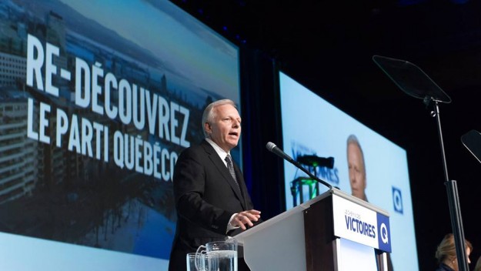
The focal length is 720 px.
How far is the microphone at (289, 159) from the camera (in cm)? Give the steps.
Edges: (266, 143), (329, 188)
Actual size across the view ≈ 26.0 cm
Size in pixels = √((329 − 266)² + (188 − 143)²) = 77 px
Distance from the camera = focal length × actual size / size in pixels = 720 × 26.0 / 77 = 243.1 cm
